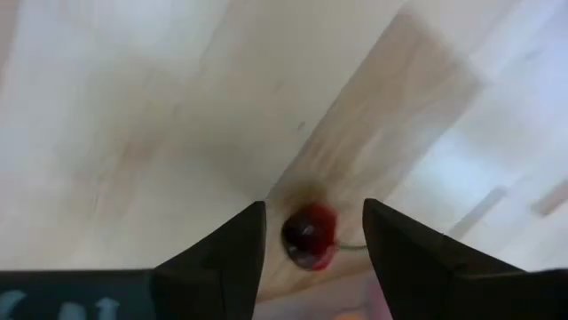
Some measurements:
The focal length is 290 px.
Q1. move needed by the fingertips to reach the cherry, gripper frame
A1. Left: 0.0 inches; down: 0.6 inches; forward: 0.2 inches.

